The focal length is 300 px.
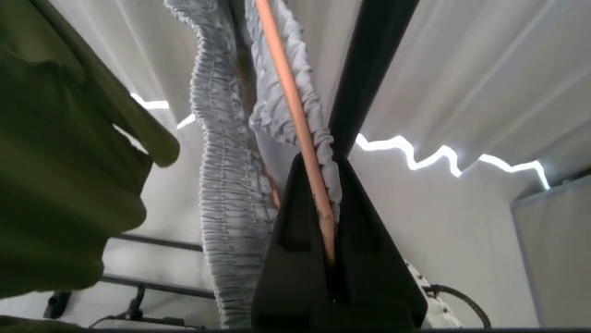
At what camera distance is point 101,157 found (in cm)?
53.0

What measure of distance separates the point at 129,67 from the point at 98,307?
0.844 meters

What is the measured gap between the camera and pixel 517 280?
107.6 centimetres

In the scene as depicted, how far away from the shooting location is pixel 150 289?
0.979m

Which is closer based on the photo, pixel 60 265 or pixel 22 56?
pixel 22 56

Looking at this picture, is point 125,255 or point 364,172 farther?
point 364,172

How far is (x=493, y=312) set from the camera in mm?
1025

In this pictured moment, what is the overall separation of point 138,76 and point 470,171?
1.423 meters

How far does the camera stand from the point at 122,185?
1.976 feet

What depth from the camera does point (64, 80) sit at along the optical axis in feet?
1.381

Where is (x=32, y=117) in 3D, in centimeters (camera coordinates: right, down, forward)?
(-35.9, -6.5, 40.4)

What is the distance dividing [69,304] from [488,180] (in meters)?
1.642

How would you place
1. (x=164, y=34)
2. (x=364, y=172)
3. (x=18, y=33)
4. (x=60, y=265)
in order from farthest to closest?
(x=364, y=172)
(x=164, y=34)
(x=60, y=265)
(x=18, y=33)

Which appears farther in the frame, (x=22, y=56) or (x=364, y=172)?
(x=364, y=172)

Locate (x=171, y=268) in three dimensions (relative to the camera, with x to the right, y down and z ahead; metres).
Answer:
(-0.418, 0.355, 1.013)

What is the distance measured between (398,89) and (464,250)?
66.5cm

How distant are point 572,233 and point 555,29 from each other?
2.269 feet

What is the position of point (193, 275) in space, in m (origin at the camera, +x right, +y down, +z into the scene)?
(-0.341, 0.375, 1.009)

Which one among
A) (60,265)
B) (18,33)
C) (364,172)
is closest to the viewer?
(18,33)

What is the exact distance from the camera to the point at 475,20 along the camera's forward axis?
2.412 ft

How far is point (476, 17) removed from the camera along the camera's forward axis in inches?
28.65

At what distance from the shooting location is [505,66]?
812 mm

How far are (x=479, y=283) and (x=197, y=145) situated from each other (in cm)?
120.4
